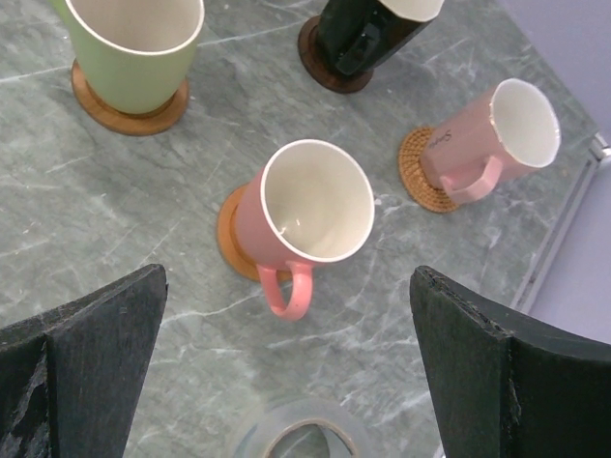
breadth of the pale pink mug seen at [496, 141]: 7.6 centimetres
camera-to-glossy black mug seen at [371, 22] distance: 34.1 centimetres
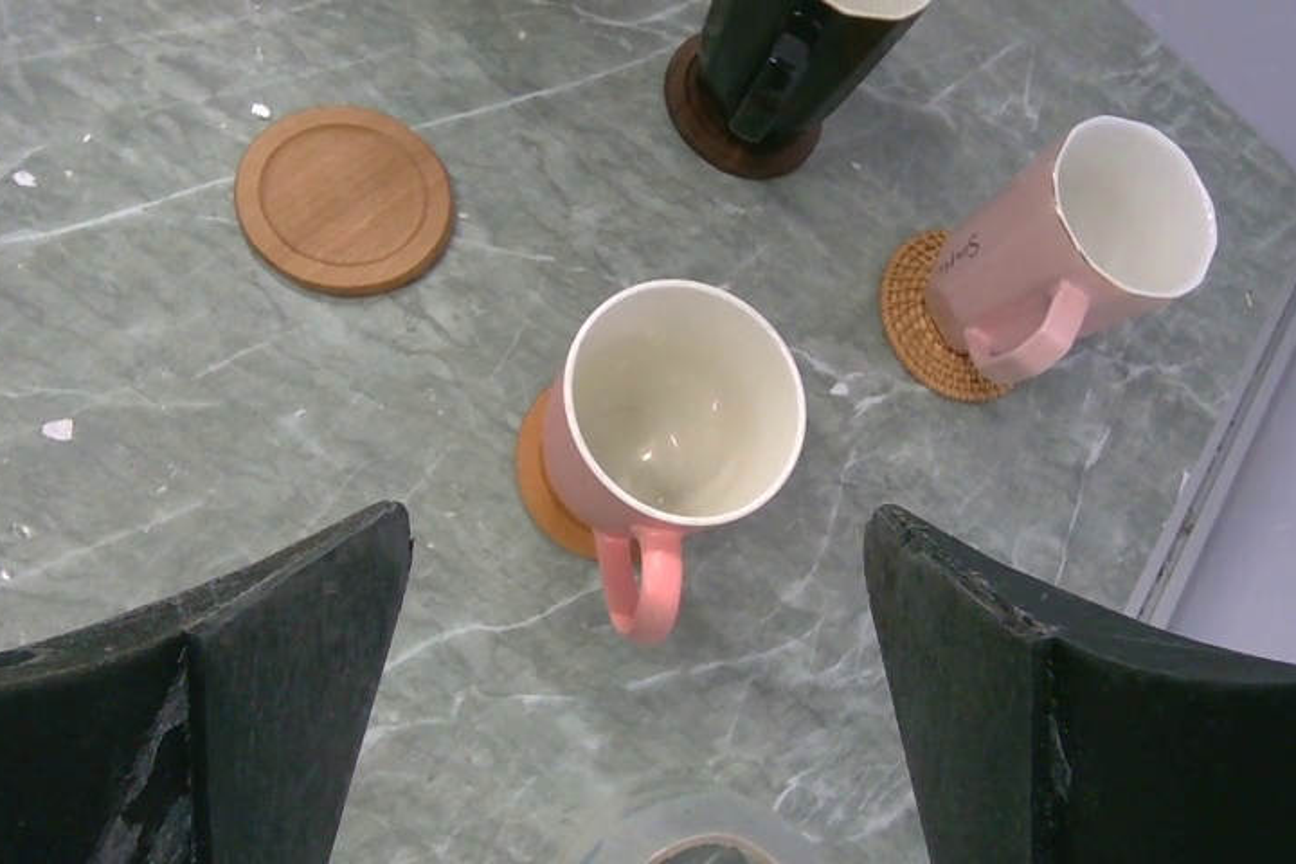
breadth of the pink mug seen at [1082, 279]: 7.4 centimetres
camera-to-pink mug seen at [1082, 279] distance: 30.9 centimetres
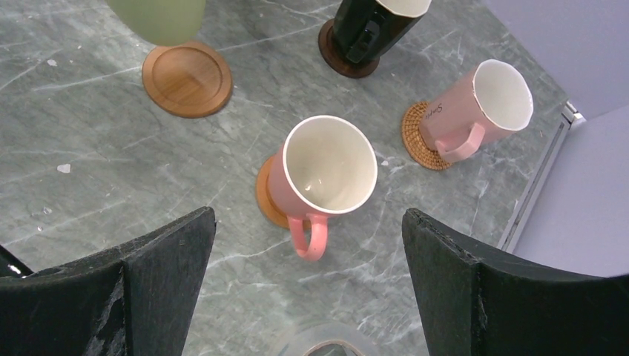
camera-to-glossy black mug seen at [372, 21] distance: 32.8 centimetres
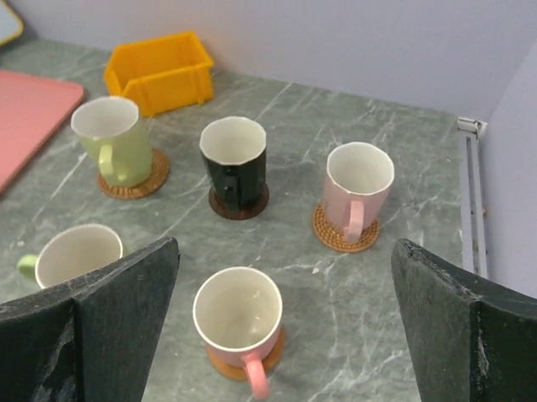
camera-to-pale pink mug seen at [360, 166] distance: 47.1 centimetres
